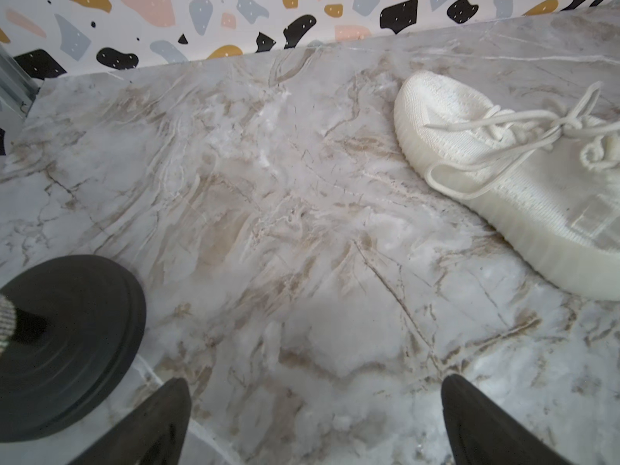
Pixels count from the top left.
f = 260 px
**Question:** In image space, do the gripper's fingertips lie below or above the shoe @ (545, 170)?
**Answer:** In the camera image, the gripper's fingertips are below the shoe @ (545, 170).

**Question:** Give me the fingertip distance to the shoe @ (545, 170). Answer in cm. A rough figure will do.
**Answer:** 21 cm in a straight line.

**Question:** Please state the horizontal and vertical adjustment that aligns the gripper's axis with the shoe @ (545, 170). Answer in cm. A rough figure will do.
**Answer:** Move 16 cm to the right and 5 cm up.

